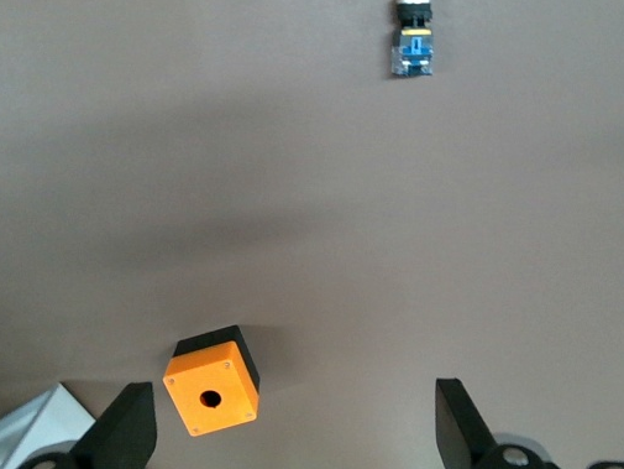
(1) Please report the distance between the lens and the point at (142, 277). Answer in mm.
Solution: 504 mm
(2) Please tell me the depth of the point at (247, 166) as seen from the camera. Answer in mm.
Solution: 463 mm
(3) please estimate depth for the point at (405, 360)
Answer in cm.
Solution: 55.0 cm
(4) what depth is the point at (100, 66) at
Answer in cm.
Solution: 42.6 cm
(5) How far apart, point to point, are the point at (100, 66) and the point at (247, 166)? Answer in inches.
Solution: 6.2 in
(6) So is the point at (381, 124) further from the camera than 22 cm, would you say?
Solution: yes
